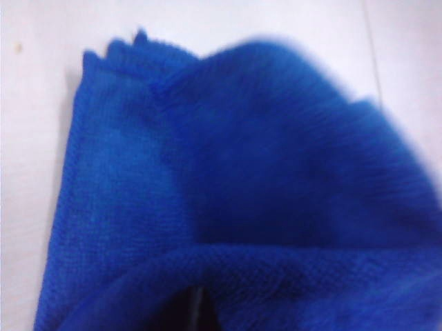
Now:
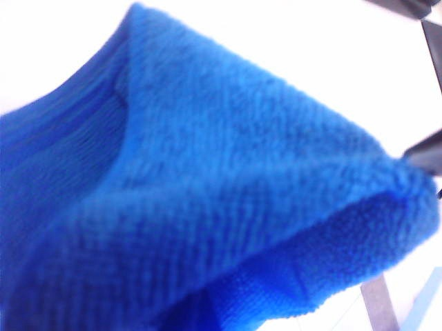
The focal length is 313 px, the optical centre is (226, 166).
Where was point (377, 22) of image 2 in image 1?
out of view
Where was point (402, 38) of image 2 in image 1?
out of view
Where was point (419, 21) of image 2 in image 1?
out of view
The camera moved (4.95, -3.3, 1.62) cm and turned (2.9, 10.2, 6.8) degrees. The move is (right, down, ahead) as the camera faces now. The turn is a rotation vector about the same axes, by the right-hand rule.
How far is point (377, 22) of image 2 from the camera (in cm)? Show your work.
Match in image 1: out of view, so can't triangulate
Depth by eye ≈ 47.8 cm
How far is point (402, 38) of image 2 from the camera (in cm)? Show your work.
Match in image 1: out of view, so can't triangulate
Depth by eye ≈ 55.2 cm
